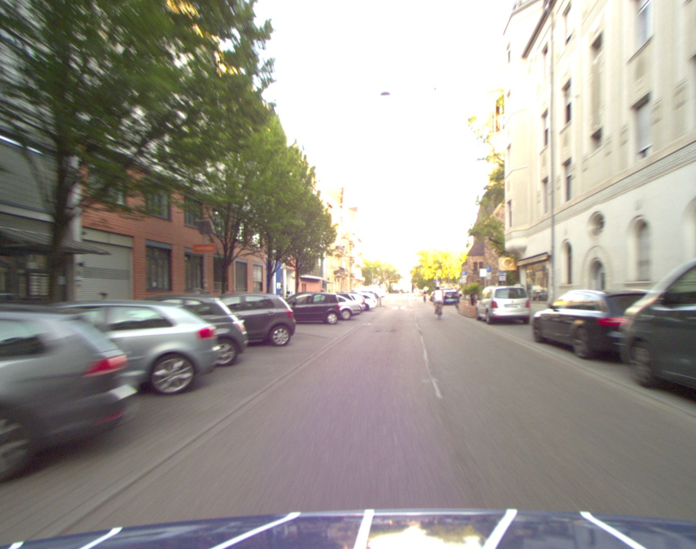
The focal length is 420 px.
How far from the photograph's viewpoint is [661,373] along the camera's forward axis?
17.1 ft

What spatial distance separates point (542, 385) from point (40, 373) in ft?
21.8

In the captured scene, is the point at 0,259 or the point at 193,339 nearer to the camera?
the point at 193,339

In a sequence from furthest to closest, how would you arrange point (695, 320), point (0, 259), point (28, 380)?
point (0, 259) → point (695, 320) → point (28, 380)

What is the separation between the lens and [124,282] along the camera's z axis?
64.8 feet

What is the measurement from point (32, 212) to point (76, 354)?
1454cm

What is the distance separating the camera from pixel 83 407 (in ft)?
12.2

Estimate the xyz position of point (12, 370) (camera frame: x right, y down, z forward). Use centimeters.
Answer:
(-273, 80, 358)

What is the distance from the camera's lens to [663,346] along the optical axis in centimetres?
532

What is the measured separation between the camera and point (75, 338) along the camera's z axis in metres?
4.14

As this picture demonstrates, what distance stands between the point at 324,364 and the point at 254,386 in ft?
8.11

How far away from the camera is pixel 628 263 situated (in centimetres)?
1371

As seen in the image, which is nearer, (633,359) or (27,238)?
(633,359)

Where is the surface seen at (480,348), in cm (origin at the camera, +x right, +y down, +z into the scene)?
(368, 203, 1117)

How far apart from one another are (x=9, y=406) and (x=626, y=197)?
16449 millimetres

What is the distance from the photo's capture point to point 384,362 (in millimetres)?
9799

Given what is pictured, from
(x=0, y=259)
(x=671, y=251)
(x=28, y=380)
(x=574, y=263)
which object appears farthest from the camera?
(x=574, y=263)

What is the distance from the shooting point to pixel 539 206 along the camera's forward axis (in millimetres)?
23376

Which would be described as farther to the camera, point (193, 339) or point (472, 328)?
point (472, 328)

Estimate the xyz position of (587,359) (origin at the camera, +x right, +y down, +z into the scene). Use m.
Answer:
(4.85, 1.72, 8.10)

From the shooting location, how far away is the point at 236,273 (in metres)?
31.6

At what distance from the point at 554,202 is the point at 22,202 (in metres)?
22.1

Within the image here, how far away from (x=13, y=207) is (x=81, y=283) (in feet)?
11.7
